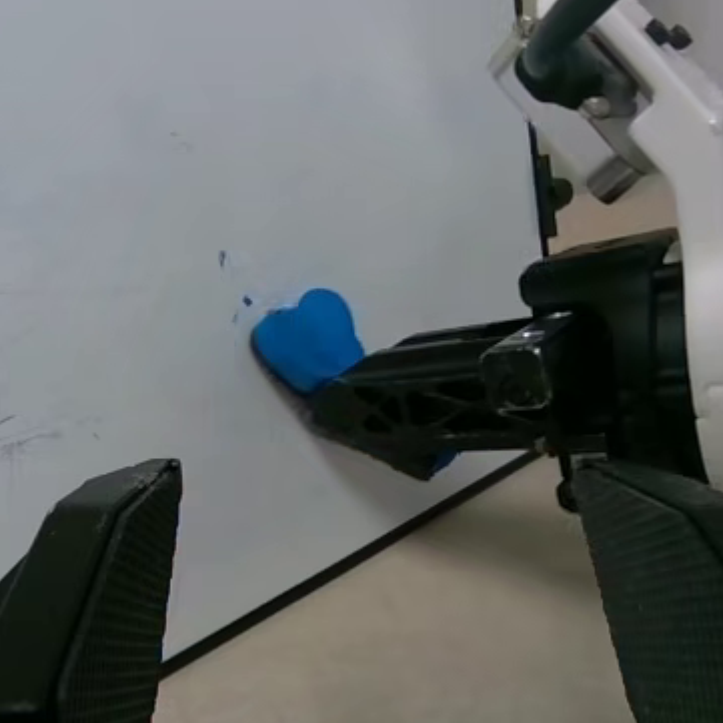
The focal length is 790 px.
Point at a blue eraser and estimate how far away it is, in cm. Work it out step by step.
Position in the image: (305, 341)
Opposite edges: (267, 367), (351, 313)
Size in pixels = √((351 − 267)² + (367 − 313)²) = 100 px
Physical size ≈ 3.1 cm
Depth = focal length × physical size / size in pixels = 790 × 3.1 / 100 = 24.5 cm
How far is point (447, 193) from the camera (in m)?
0.280
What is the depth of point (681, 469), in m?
0.160
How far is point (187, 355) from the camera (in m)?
0.220
